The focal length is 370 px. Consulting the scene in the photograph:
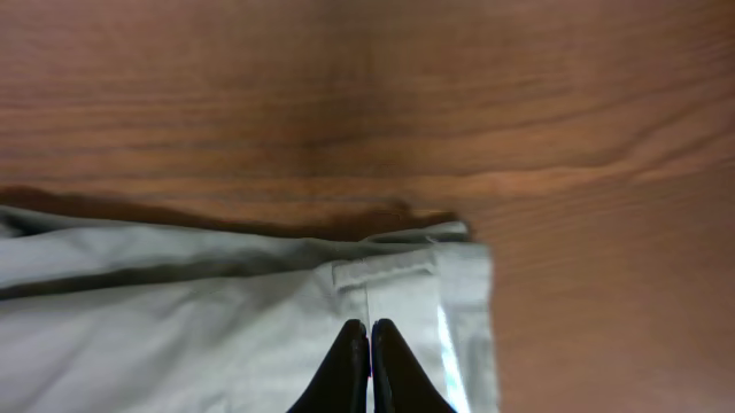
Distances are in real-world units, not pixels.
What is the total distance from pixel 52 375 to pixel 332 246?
0.489 feet

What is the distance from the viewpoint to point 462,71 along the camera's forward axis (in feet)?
0.796

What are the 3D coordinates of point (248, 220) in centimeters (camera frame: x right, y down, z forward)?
(-6.9, 0.8, 21.0)

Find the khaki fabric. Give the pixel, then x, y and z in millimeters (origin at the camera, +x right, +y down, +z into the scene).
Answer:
[207,333], at (-83, 64, 188)

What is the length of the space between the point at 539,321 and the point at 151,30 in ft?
0.950

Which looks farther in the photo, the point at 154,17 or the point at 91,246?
the point at 154,17

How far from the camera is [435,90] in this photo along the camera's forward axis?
0.781ft

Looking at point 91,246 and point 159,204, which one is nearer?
point 91,246

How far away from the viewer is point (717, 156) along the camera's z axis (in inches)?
10.62

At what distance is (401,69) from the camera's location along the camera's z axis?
0.773 feet

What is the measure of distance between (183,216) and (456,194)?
159mm

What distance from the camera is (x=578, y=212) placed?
0.245 metres

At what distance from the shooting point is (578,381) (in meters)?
0.231

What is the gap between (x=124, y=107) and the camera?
20.5 centimetres

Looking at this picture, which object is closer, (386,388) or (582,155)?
(386,388)

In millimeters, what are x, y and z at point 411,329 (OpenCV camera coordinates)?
(22, 66, 199)

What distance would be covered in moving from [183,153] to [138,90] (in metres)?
0.044

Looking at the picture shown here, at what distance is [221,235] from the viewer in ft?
0.671
